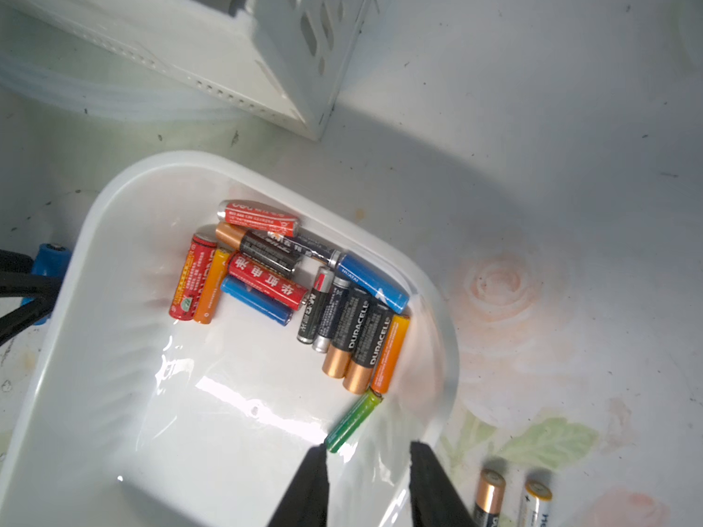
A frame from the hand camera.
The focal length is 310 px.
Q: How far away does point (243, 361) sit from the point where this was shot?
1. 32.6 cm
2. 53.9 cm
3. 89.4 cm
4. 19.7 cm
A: 4.
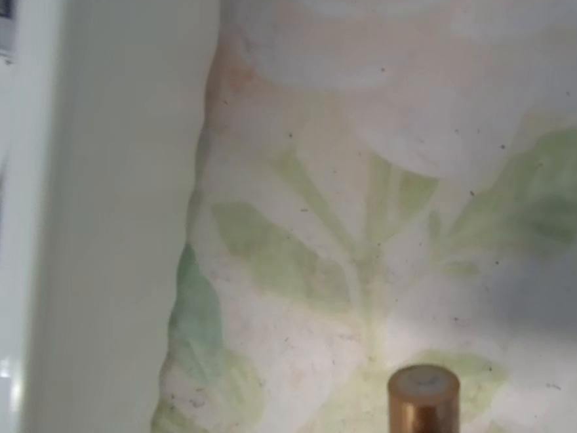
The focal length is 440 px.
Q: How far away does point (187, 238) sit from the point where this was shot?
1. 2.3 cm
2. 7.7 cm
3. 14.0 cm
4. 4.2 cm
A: 3.
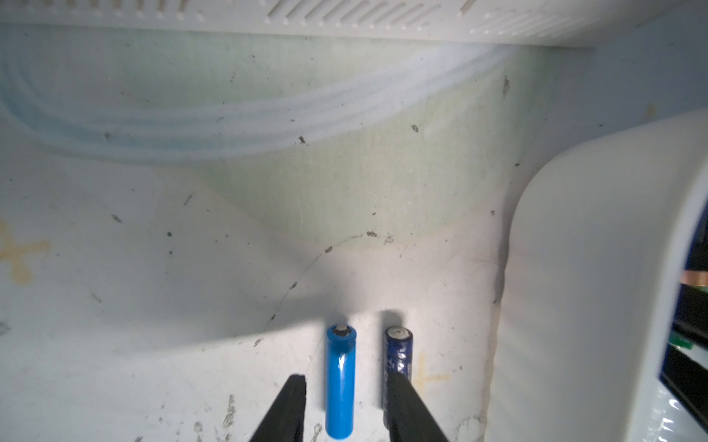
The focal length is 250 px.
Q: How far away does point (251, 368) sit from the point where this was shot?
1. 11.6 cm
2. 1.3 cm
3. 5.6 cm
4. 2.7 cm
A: 1.
